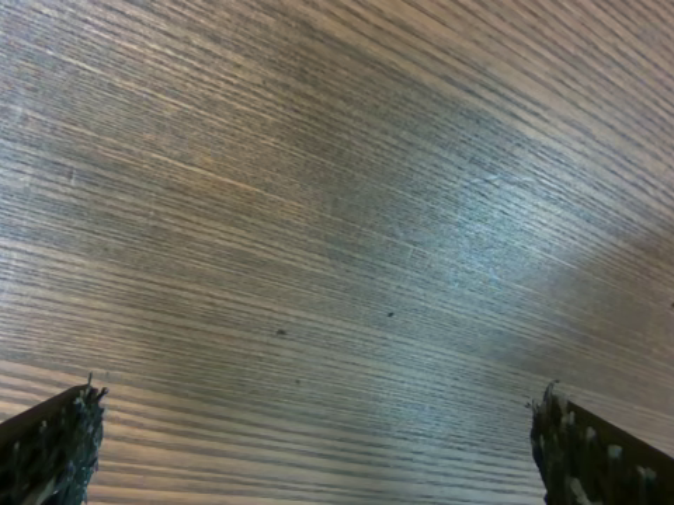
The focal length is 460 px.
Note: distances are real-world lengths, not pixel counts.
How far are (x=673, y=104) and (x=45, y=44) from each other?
0.189 meters

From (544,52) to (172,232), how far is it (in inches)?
4.76

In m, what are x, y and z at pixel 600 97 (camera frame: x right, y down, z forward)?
(0.084, -0.050, 0.148)

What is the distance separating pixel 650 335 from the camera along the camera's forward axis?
0.208 m

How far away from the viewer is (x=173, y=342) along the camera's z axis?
0.142 m

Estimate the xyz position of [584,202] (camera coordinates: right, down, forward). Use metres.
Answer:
(0.088, -0.018, 0.164)

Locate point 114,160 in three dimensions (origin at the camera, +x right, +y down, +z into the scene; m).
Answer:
(-0.057, -0.024, 0.115)

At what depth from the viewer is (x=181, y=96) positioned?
0.114m

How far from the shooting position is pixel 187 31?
10.8 centimetres

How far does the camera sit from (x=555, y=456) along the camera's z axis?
0.290 ft

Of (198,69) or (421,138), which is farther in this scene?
(421,138)

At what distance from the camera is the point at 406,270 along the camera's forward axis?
155 millimetres

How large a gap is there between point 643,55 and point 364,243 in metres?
0.107

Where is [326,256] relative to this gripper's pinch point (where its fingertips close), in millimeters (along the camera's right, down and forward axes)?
(0, -33, 49)

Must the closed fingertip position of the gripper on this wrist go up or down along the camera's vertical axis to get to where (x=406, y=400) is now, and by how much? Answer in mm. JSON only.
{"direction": "down", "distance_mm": 25}

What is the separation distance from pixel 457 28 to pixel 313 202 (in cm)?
6.2

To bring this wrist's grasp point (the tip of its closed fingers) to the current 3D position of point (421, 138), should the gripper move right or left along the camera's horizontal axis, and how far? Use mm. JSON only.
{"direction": "right", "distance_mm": 29}

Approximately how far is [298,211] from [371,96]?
0.039 metres

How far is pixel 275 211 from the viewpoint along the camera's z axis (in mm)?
133

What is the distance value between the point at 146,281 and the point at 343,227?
6.1 cm

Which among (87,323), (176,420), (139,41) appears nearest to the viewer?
(139,41)

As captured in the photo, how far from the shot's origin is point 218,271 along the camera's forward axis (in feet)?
0.447

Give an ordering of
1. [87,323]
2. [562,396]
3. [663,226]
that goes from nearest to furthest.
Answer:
[87,323]
[663,226]
[562,396]

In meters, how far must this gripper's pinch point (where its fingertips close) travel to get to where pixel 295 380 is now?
0.069

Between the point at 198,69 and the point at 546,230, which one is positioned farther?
the point at 546,230

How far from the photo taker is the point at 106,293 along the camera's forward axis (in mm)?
130

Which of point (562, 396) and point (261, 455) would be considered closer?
point (261, 455)
